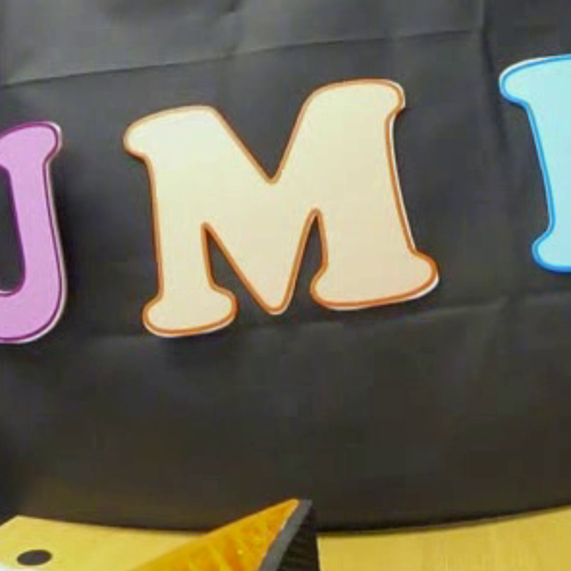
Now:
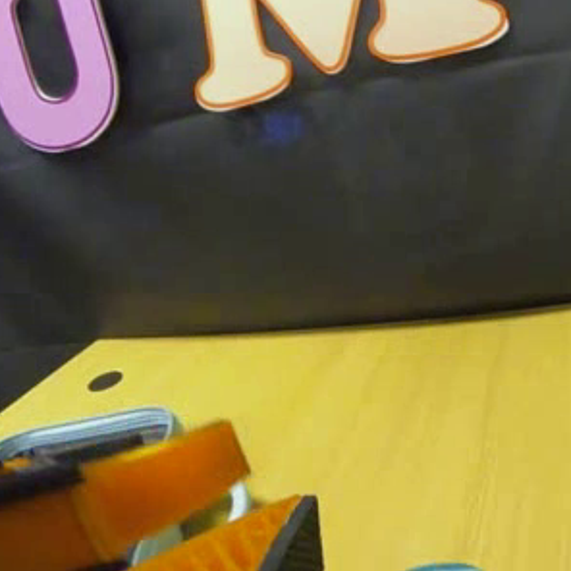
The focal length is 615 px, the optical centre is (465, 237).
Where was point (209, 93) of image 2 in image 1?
[156, 318]
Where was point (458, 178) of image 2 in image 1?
[384, 412]
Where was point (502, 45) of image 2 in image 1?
[432, 297]
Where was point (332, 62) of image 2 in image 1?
[276, 304]
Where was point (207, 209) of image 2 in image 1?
[142, 420]
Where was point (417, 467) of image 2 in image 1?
out of view
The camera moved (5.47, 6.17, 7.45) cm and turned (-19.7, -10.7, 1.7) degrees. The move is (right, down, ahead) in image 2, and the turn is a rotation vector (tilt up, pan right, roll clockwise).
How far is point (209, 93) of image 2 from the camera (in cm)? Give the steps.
Match in image 1: (156, 318)
Lens distortion: too large to triangulate
Estimated depth ≈ 68.6 cm
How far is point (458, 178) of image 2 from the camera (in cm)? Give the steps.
Match in image 1: (384, 412)
Lens distortion: too large to triangulate
Estimated depth ≈ 69.9 cm
